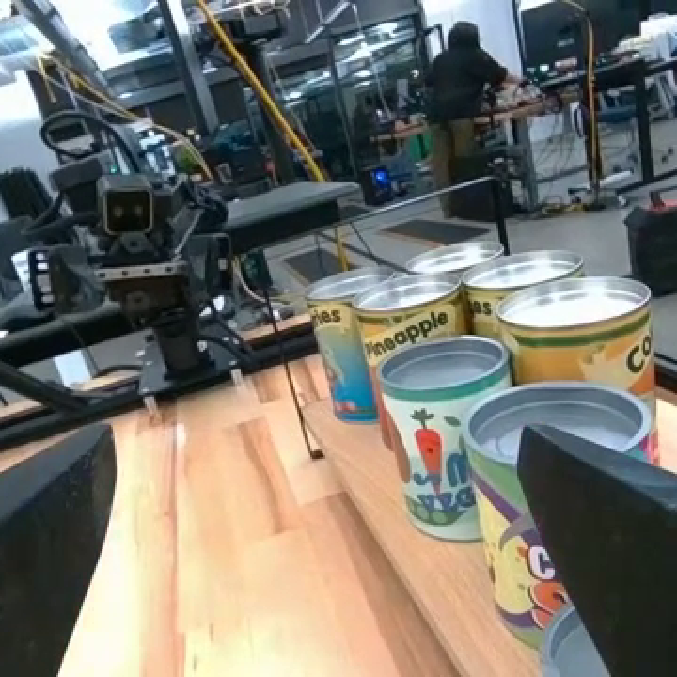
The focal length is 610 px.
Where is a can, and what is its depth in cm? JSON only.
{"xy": [469, 373], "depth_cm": 30.0}
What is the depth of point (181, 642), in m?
0.356
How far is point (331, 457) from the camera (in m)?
0.419
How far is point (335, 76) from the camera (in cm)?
449.5
